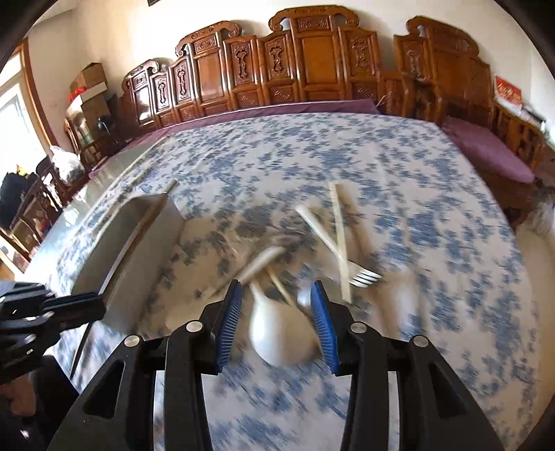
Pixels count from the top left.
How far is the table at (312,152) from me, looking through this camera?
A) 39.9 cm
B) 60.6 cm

A)

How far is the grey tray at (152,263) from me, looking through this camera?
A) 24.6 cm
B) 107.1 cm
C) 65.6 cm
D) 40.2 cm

A)

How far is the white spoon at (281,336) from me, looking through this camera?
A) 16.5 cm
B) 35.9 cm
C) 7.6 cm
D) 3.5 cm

A)

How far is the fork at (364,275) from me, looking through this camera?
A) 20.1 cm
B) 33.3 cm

A)

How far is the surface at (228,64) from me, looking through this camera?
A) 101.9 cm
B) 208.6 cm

A)

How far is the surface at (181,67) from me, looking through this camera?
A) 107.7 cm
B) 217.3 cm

A)

